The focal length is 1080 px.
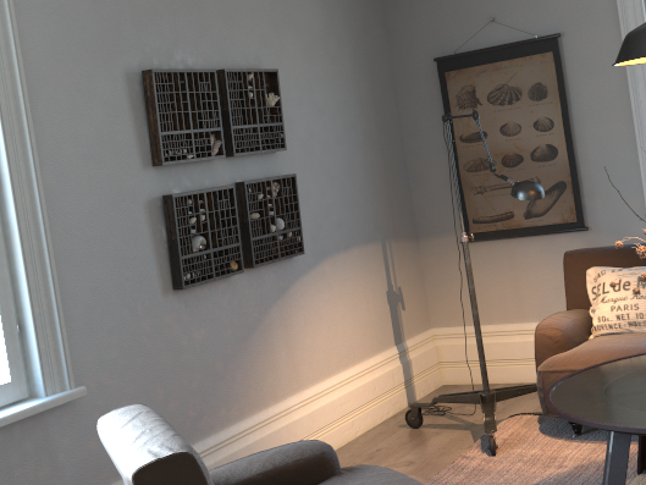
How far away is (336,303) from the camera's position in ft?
19.3

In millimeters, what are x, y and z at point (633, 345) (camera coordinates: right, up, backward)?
(1423, -469, -5003)

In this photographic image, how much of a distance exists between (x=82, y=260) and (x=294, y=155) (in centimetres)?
170

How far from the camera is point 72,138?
14.0ft

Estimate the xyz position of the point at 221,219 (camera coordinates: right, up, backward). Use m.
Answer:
(-0.46, 0.11, -4.93)

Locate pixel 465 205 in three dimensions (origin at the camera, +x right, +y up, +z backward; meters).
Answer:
(0.87, 0.22, -6.58)

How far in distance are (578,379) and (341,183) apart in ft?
7.09

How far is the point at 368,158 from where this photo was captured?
634 centimetres

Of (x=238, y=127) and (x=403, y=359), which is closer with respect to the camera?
(x=238, y=127)

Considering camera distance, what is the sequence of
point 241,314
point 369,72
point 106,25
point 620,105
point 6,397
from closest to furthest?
point 6,397, point 106,25, point 241,314, point 620,105, point 369,72

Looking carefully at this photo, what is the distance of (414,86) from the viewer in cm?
667

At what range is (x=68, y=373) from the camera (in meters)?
4.07

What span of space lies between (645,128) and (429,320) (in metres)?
1.79

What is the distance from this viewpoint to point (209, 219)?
4.90m

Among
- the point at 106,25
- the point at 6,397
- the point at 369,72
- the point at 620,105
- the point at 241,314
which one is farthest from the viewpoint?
the point at 369,72

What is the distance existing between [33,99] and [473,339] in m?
3.48

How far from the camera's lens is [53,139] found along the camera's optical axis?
4.16 metres

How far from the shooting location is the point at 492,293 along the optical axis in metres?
6.60

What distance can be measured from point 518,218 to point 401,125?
95 cm

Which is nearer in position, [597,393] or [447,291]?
[597,393]

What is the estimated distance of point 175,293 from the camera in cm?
471

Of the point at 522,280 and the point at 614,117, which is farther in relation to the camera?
the point at 522,280

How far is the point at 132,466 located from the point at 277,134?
2860mm
